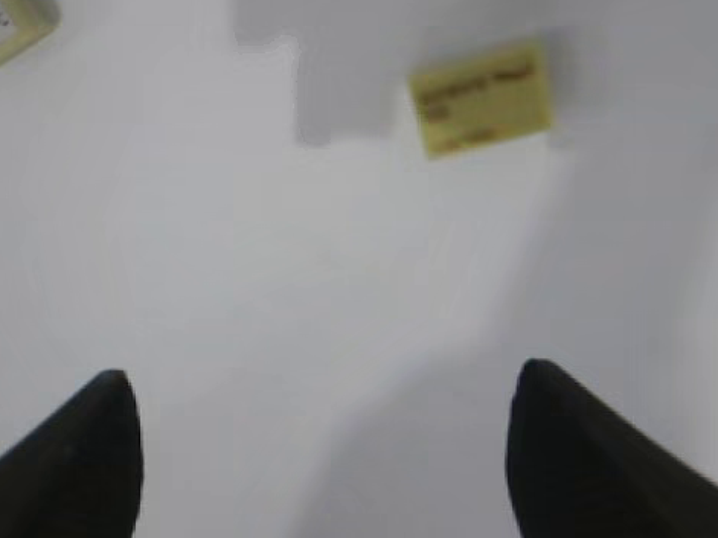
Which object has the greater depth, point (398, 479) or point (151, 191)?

point (398, 479)

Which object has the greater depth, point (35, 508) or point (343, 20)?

point (343, 20)

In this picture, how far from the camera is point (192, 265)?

8.1 inches

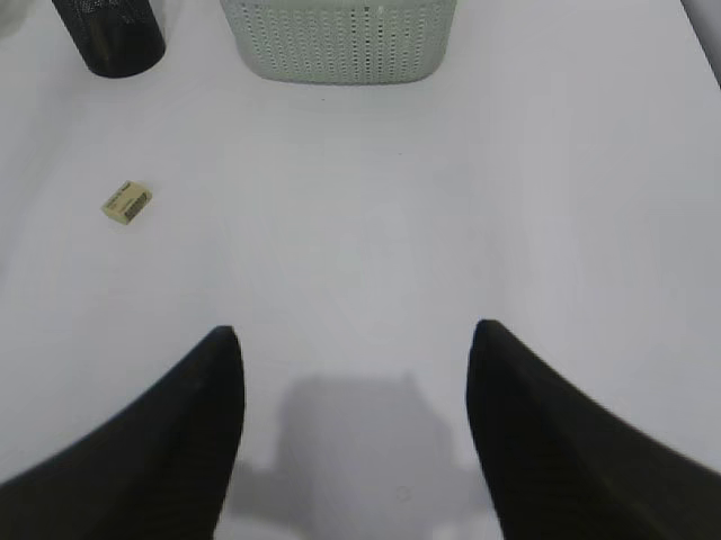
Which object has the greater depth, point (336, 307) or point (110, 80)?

point (110, 80)

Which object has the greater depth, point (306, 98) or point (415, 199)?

point (306, 98)

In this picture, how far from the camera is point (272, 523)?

12.0 inches

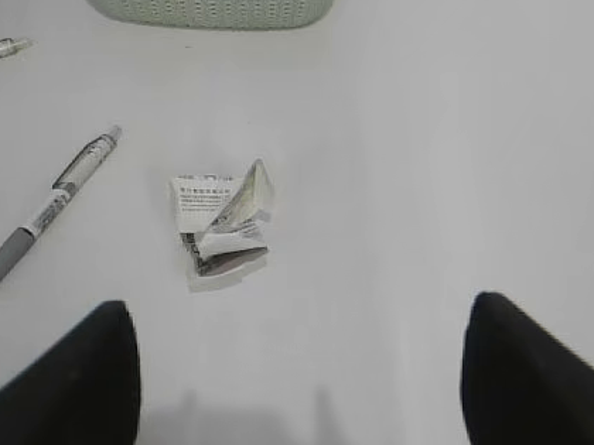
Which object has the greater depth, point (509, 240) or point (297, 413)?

point (509, 240)

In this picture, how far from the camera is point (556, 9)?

21.4 inches

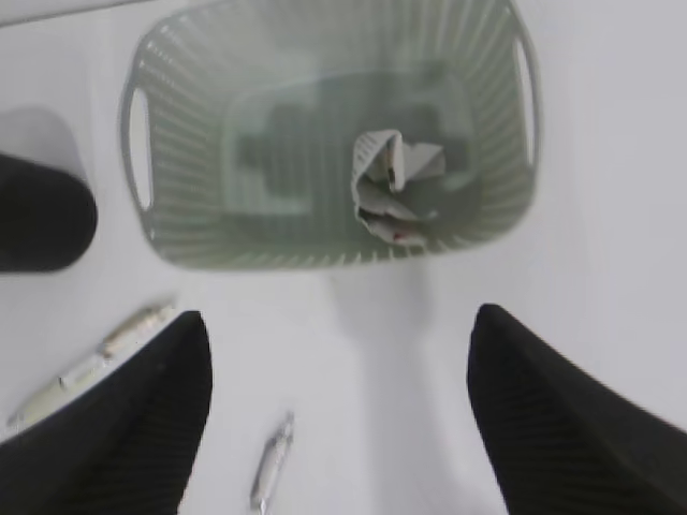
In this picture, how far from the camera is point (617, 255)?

13.0 inches

